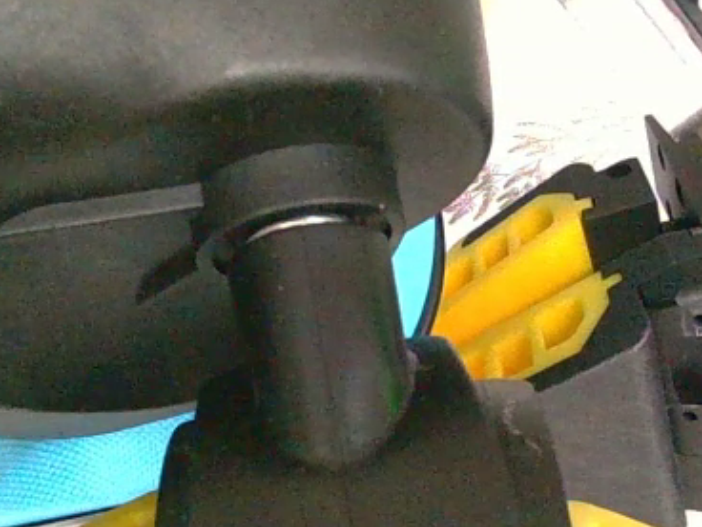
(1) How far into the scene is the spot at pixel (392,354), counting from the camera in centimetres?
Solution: The spot at pixel (392,354) appears at a camera distance of 7.3 centimetres.
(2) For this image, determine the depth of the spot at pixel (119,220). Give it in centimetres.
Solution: Measured from the camera, the spot at pixel (119,220) is 7.4 centimetres away.
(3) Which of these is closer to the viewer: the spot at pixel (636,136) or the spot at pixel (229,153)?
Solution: Weighing the spot at pixel (636,136) against the spot at pixel (229,153) for camera distance, the nearer is the spot at pixel (229,153).
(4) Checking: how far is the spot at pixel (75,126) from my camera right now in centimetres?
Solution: The spot at pixel (75,126) is at a depth of 6.3 centimetres.
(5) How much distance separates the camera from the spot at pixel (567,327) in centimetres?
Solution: The depth of the spot at pixel (567,327) is 15.0 centimetres.
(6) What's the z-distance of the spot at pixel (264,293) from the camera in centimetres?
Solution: The z-distance from the camera to the spot at pixel (264,293) is 7.1 centimetres.
